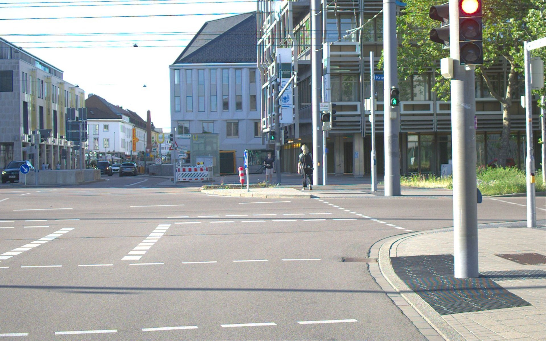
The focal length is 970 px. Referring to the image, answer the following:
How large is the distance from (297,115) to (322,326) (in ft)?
192

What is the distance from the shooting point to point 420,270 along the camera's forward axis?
40.7 feet

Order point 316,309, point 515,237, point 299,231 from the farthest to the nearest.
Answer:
point 299,231, point 515,237, point 316,309

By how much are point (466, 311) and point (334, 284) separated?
7.55ft

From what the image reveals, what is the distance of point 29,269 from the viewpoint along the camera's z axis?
41.0 ft

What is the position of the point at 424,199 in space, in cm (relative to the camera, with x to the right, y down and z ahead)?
(436, 92, 2773)

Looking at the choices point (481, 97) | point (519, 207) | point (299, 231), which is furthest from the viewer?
point (481, 97)

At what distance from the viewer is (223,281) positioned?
11414 millimetres

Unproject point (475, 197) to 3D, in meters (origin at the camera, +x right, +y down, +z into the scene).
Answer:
(5.99, 0.88, 28.54)

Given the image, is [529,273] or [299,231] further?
[299,231]

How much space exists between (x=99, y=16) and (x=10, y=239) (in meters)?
20.6

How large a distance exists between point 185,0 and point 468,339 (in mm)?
27406

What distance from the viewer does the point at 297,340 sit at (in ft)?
25.9

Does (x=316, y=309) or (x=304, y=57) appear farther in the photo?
(x=304, y=57)

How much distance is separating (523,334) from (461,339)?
51 centimetres

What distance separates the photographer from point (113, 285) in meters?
11.1

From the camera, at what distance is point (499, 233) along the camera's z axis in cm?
1754

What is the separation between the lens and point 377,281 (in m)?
11.4

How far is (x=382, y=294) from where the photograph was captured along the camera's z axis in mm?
10446

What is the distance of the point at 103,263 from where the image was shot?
13.3 m

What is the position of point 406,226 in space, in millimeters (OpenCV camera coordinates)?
(2737, 1187, 19737)

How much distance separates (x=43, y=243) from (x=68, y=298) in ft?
20.8
